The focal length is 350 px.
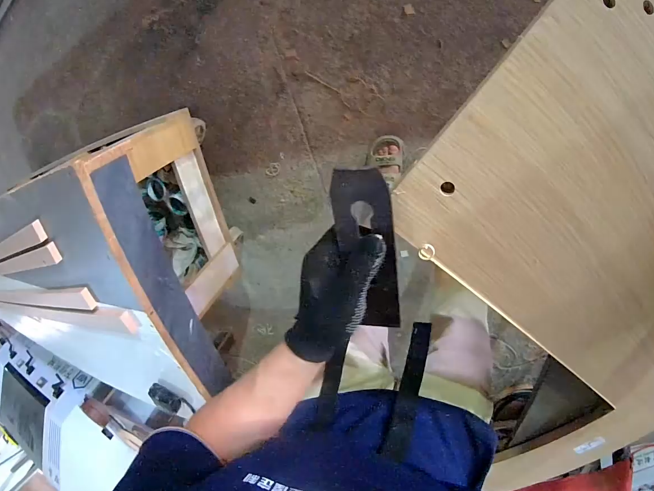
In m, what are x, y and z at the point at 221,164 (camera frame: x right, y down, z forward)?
(-0.402, -0.305, 1.253)

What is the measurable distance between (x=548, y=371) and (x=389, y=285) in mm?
273

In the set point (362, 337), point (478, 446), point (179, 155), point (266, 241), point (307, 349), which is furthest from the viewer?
point (266, 241)

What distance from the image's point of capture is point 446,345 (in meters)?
0.57

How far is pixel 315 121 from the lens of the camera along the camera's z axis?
3.628 ft

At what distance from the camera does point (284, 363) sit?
0.33 metres

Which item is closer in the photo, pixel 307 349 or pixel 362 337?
pixel 307 349

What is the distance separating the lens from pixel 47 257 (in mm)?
511

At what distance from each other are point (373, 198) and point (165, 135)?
83.2 centimetres

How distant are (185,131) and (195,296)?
51.0 cm

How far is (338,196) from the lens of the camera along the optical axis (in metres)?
0.28

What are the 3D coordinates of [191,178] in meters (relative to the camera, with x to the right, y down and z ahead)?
(-0.430, -0.211, 1.035)

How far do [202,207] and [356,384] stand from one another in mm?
793

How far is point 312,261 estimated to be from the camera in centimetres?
32.0

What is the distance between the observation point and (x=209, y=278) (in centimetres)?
108.6

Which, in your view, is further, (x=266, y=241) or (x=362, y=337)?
(x=266, y=241)

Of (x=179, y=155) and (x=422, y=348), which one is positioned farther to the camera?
(x=179, y=155)

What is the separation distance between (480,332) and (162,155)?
92.7 cm

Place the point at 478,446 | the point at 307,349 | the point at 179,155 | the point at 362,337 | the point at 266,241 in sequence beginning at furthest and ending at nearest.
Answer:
1. the point at 266,241
2. the point at 179,155
3. the point at 362,337
4. the point at 478,446
5. the point at 307,349

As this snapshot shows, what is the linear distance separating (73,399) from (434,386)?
191.5 centimetres

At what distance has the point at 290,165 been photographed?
1.20 meters

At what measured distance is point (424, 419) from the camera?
45.8cm

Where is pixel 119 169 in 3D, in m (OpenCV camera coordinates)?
(-0.315, -0.111, 0.453)
